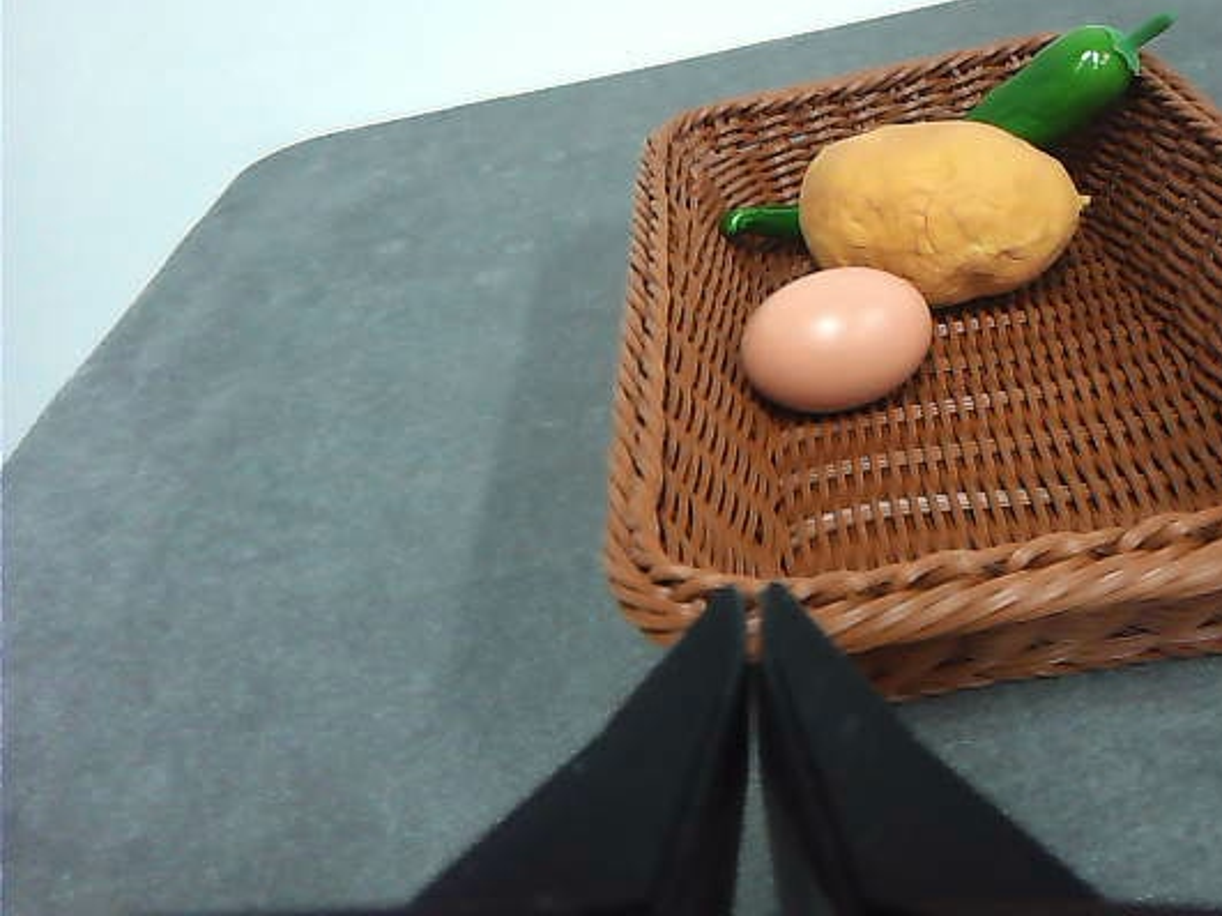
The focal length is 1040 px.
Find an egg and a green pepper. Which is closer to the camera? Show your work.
Egg: pixel (838, 339), depth ~ 30.8 cm
Green pepper: pixel (1059, 84), depth ~ 37.8 cm
Depths: 30.8 < 37.8
Answer: egg
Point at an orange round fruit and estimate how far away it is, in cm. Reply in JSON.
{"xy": [940, 208], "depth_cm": 33.1}
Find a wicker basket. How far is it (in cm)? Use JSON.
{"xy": [668, 344], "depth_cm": 28.8}
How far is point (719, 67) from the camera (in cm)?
67.9
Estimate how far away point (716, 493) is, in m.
0.266
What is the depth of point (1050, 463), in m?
0.295
